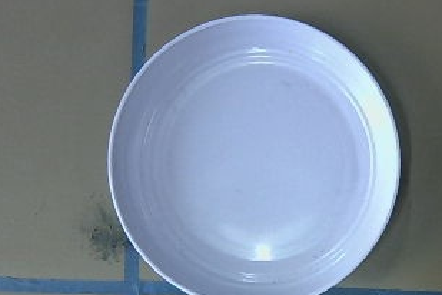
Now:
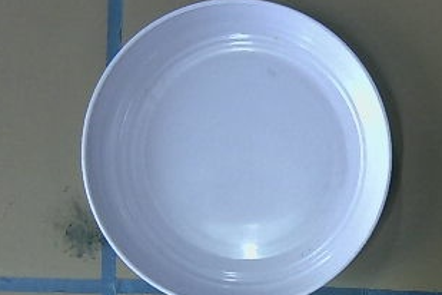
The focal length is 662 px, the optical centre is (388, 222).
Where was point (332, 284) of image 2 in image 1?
[343, 284]
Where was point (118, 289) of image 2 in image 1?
[140, 290]
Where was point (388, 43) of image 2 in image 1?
[396, 56]
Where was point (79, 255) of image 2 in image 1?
[104, 258]
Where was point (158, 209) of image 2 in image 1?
[178, 214]
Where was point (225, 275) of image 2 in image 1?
[242, 276]
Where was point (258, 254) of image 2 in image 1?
[272, 255]
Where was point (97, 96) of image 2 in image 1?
[123, 107]
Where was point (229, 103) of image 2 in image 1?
[246, 113]
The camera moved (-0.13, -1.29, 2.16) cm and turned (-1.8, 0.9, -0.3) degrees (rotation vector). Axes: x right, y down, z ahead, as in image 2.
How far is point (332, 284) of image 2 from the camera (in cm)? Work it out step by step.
In image 1: (343, 284)
Lens distortion: small
With the camera's turn undone = (343, 284) rotated by (1.8, -0.9, 0.3) degrees = (332, 263)
Parallax in y = 263 - 284 = -21 px
Pixels from centre = 263 - 222 = 41 px
Depth = (focal length * move down - pixels from centre * move ahead) / parallax = (662 * (-1.29) - 41 * 2.16) / (-21) = (-853.98 - 88.56) / (-21) = -942.54 / (-21) = 44.9 cm
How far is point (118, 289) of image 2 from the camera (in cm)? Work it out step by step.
In image 1: (140, 290)
Lens distortion: small
With the camera's turn undone = (140, 290) rotated by (1.8, -0.9, 0.3) degrees = (128, 268)
Parallax in y = 268 - 289 = -21 px
Pixels from centre = 268 - 222 = 46 px
Depth = (focal length * move down - pixels from centre * move ahead) / parallax = (662 * (-1.29) - 46 * 2.16) / (-21) = (-853.98 - 99.36) / (-21) = -953.34 / (-21) = 45.4 cm
